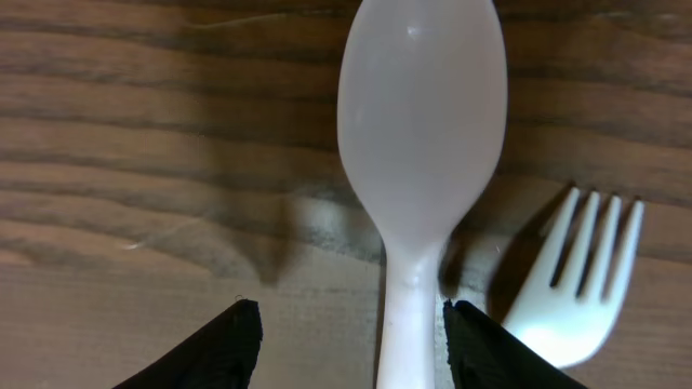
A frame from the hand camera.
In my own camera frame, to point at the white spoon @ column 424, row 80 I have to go up.
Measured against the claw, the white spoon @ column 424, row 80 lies right.
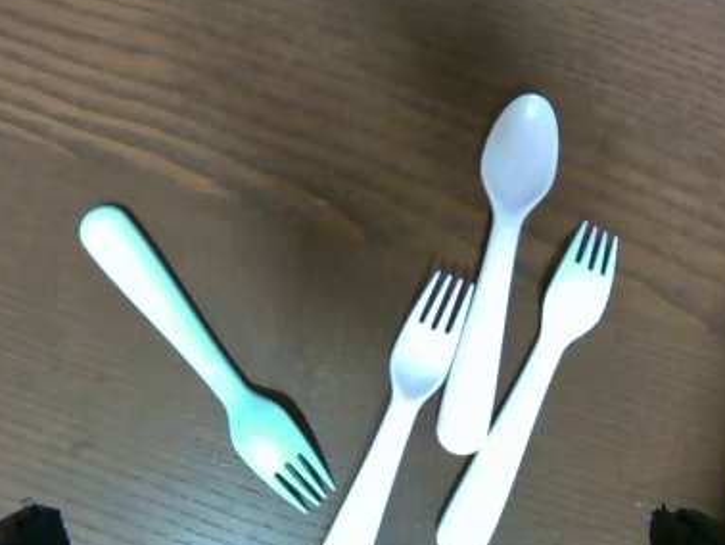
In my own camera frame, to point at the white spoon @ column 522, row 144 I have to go up.
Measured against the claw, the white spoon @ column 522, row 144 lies right.
